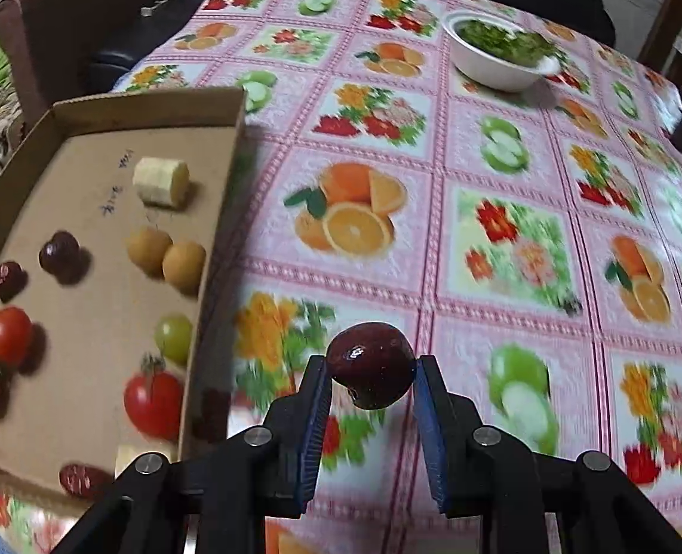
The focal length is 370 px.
closest between the green grape @ (175, 337) and the cardboard tray @ (91, 119) - the green grape
d(the cardboard tray @ (91, 119), the fruit-print tablecloth @ (509, 251)) - 37.2 centimeters
the dark red round fruit @ (370, 379) camera distance - 11.2 centimeters
point (188, 41) depth estimate - 37.5 centimeters
true distance the dark red round fruit @ (370, 379) to point (182, 42) - 47.7 centimeters
point (547, 154) depth estimate - 30.2 centimeters
distance camera to point (497, 33) - 33.9 centimeters
